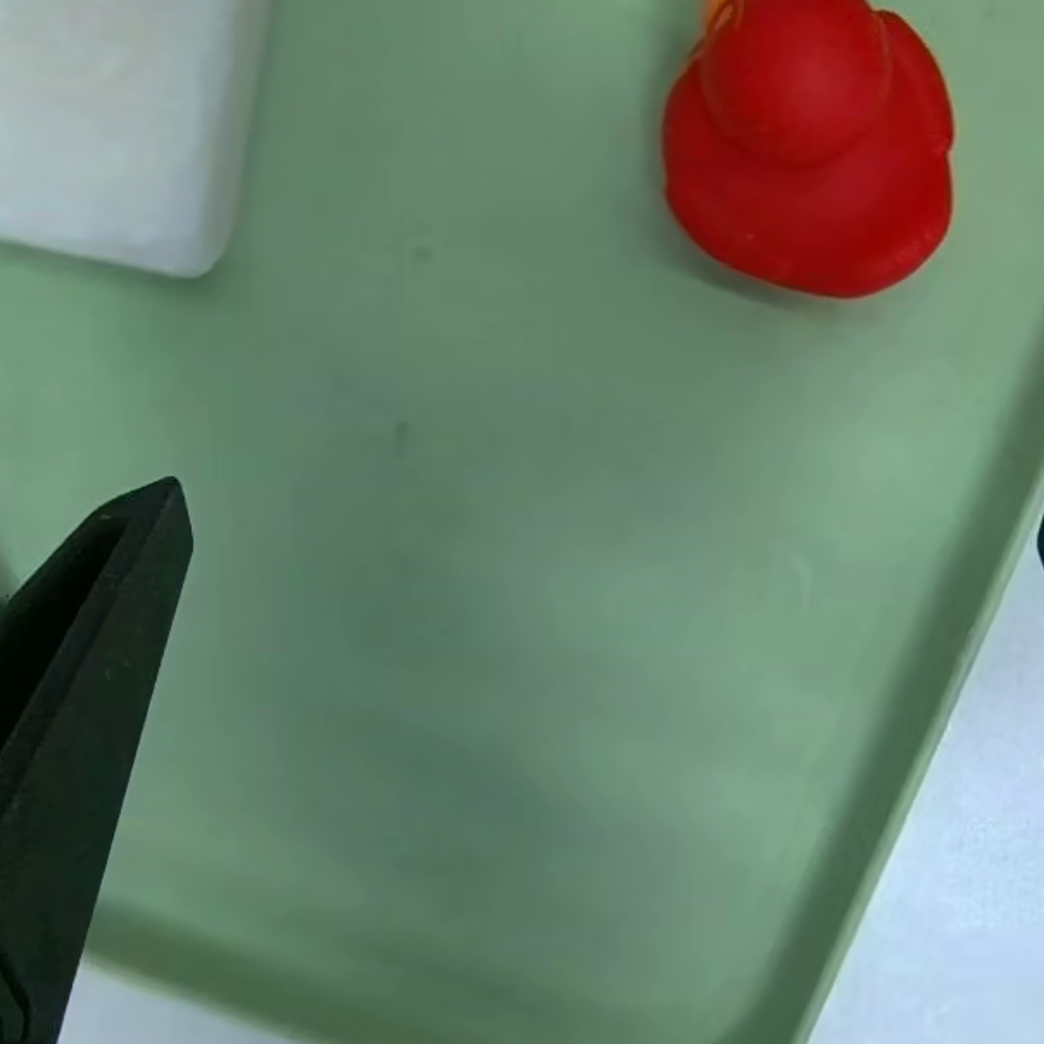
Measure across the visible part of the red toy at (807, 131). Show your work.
Physical size ≈ 4.6 cm
Endpoints: (673, 87), (950, 179)
Size in pixels = √((950 − 673)² + (179 − 87)²) = 292 px
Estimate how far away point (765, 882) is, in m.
0.215
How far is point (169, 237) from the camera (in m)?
0.178
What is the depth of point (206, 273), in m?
0.206
